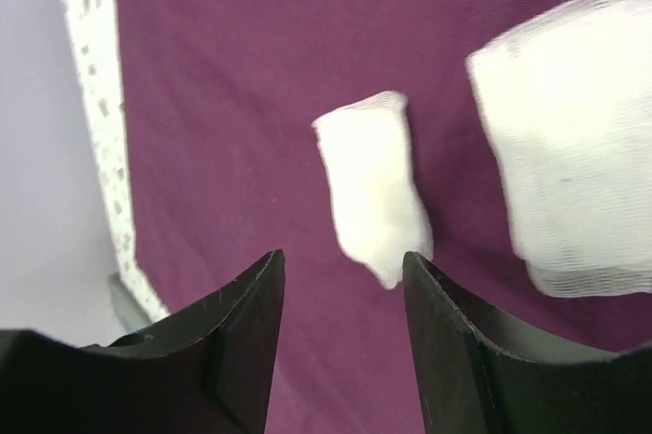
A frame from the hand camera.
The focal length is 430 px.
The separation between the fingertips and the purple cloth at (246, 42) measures 135mm.
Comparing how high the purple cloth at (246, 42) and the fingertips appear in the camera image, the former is higher.
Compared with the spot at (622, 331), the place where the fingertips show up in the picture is higher.
